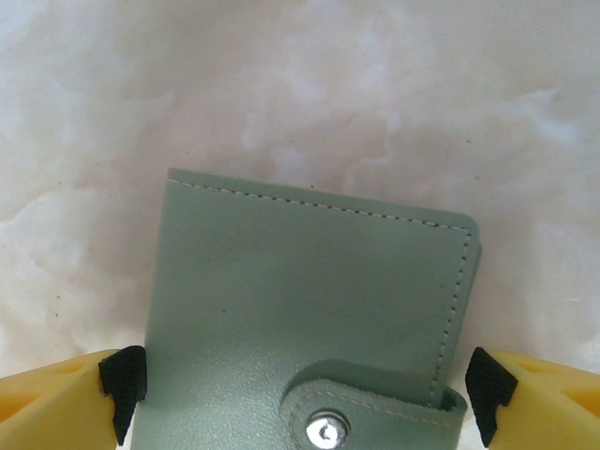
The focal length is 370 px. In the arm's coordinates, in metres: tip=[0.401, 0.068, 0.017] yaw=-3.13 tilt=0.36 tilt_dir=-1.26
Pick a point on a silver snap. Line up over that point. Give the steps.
Silver snap: pixel (328, 428)
Where the gripper would land: (302, 368)
Offset right in the picture ≈ 0.007 m
Offset up in the picture ≈ -0.011 m
Picture right, in the arm's axes = (cos(yaw), sin(yaw)) = (cos(-3.13), sin(-3.13)) = (-1.000, -0.012)
Picture up, in the arm's axes = (-sin(yaw), cos(yaw)) = (0.012, -1.000)
Move = offset right × picture right + offset up × picture up = 0.007 × (-1.000, -0.012) + (-0.011) × (0.012, -1.000) = (-0.007, 0.011) m
Target = tip + move = (0.401, 0.068) + (-0.007, 0.011) = (0.394, 0.079) m
Length of the move = √((-0.007)² + 0.011²) = 0.013 m
Lined up before the move (within 0.02 m)? 0.013 < 0.02, so yes
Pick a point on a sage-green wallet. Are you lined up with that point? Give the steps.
Sage-green wallet: pixel (307, 311)
Where the gripper would land: (302, 368)
Offset right in the picture ≈ 0.002 m
Offset up in the picture ≈ 0.017 m
Picture right, in the arm's axes = (cos(yaw), sin(yaw)) = (cos(-3.13), sin(-3.13)) = (-1.000, -0.012)
Picture up, in the arm's axes = (-sin(yaw), cos(yaw)) = (0.012, -1.000)
Move = offset right × picture right + offset up × picture up = 0.002 × (-1.000, -0.012) + 0.017 × (0.012, -1.000) = (-0.002, -0.017) m
Target = tip + move = (0.401, 0.068) + (-0.002, -0.017) = (0.399, 0.051) m
Length of the move = √((-0.002)² + (-0.017)²) = 0.017 m
Lined up (within 0.02 m)? 0.017 < 0.02, so yes
